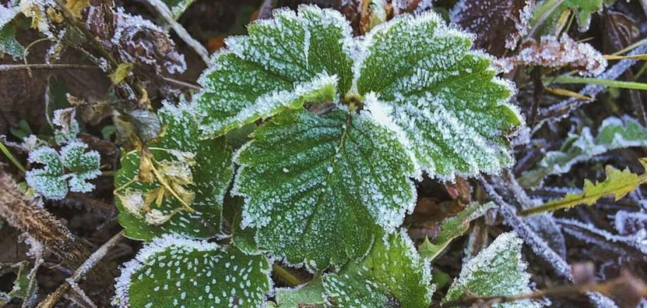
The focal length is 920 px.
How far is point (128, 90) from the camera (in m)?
0.302
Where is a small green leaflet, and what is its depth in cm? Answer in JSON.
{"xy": [323, 186], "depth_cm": 29.4}
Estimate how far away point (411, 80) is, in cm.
29.4
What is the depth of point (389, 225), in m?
0.290
